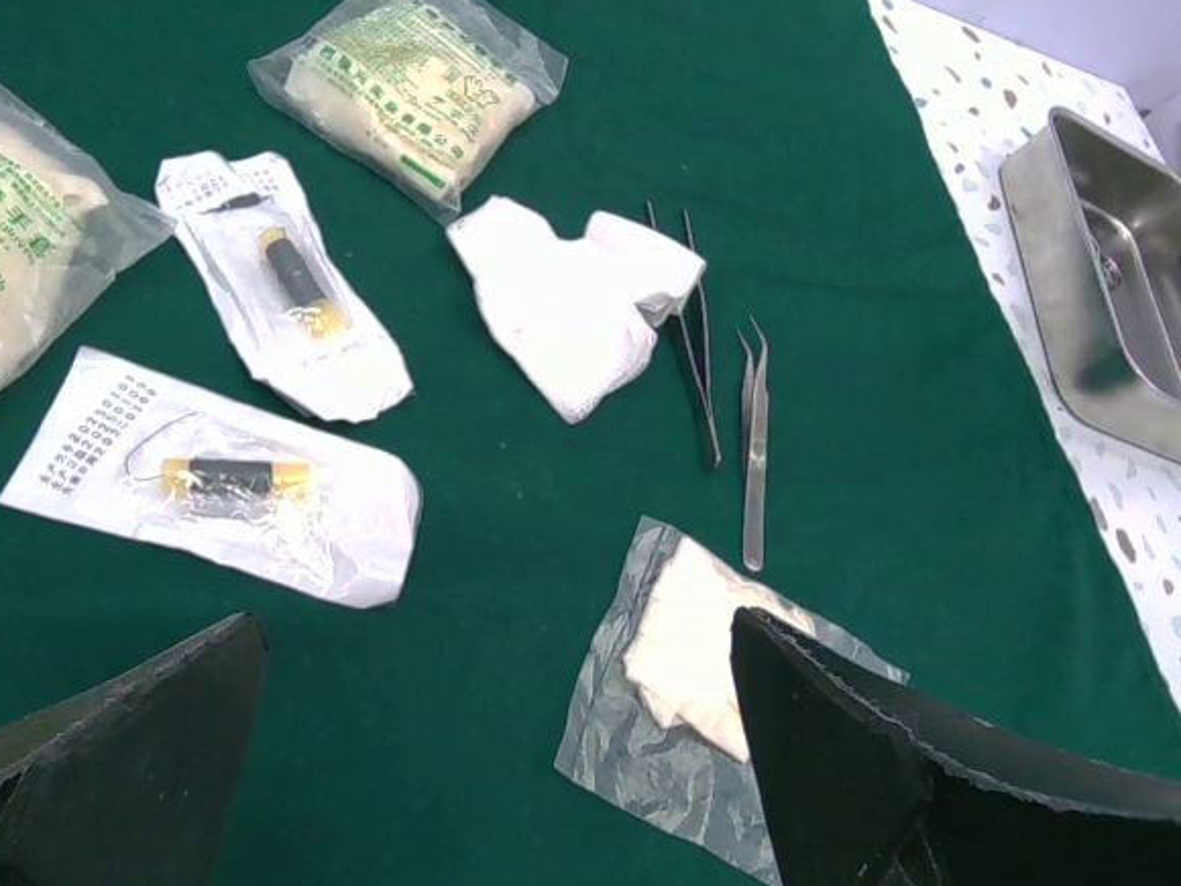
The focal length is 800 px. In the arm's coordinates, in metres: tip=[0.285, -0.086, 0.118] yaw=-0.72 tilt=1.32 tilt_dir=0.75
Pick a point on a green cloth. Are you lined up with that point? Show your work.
Green cloth: pixel (410, 836)
Spot straight below the gripper: (375, 718)
Error right in the image ≈ 0.013 m
Error up in the image ≈ -0.033 m
Image right, in the arm's axes = (cos(yaw), sin(yaw)) = (cos(-0.72), sin(-0.72)) = (0.752, -0.659)
Image up, in the arm's axes = (-sin(yaw), cos(yaw)) = (0.659, 0.752)
Move = error right × image right + error up × image up = 0.013 × (0.752, -0.659) + (-0.033) × (0.659, 0.752) = (-0.012, -0.033) m
New position = tip + move = (0.285, -0.086) + (-0.012, -0.033) = (0.273, -0.119) m
Distance to move = √((-0.012)² + (-0.033)²) = 0.035 m
Lined up (within 0.02 m)? 0.035 ≥ 0.02, so no
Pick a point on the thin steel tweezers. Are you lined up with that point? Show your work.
Thin steel tweezers: pixel (699, 371)
Spot straight below the gripper: (375, 718)
Error right in the image ≈ 0.126 m
Error up in the image ≈ 0.156 m
Image right, in the arm's axes = (cos(yaw), sin(yaw)) = (cos(-0.72), sin(-0.72)) = (0.752, -0.659)
Image up, in the arm's axes = (-sin(yaw), cos(yaw)) = (0.659, 0.752)
Move = error right × image right + error up × image up = 0.126 × (0.752, -0.659) + 0.156 × (0.659, 0.752) = (0.198, 0.034) m
New position = tip + move = (0.285, -0.086) + (0.198, 0.034) = (0.483, -0.052) m
Distance to move = √(0.198² + 0.034²) = 0.201 m
Lined up (within 0.02 m)? 0.201 ≥ 0.02, so no
